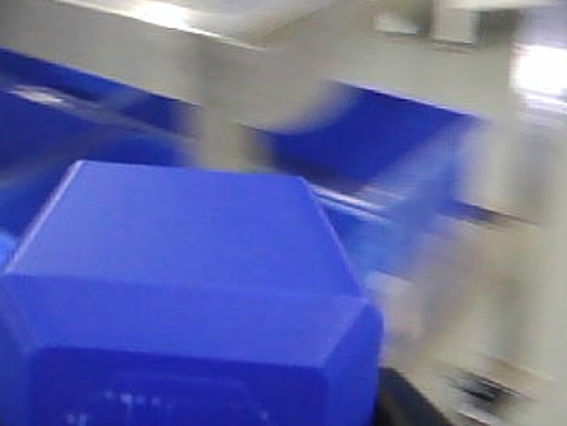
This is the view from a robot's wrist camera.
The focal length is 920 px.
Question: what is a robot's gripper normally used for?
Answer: it's normally used for grabbing and holding things so they can be moved.

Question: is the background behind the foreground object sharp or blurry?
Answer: the background is blurry, with streaks that look like motion blur.

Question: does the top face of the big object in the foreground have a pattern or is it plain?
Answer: the top face looks plain and smooth, with no pattern on it.

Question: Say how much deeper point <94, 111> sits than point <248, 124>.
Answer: 27.4 inches

